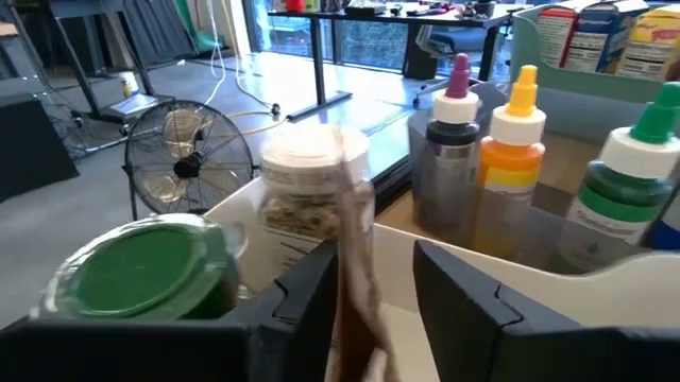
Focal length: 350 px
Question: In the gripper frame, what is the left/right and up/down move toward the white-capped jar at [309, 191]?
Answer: Left: 23 mm, then up: 13 mm

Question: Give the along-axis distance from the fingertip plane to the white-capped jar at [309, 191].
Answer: 24 mm

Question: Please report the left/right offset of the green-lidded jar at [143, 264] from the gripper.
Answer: Left: 59 mm

